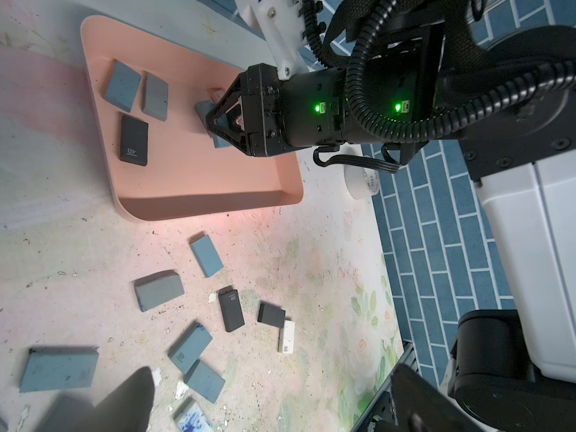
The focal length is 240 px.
Suppose I rotate this shot 90° clockwise to make it portrait. Will the black eraser at pixel (135, 128) sit higher or lower in the frame than the dark eraser at pixel (271, 315)? Answer: Higher.
To get closer to the grey eraser at pixel (156, 288), which way should the gripper slide sideways in the camera's view, right or left? Answer: Left.
With pixel x growing to the right, is the x of the dark eraser at pixel (271, 315) minus the x of the black eraser at pixel (135, 128) negative or positive? Answer: Positive.
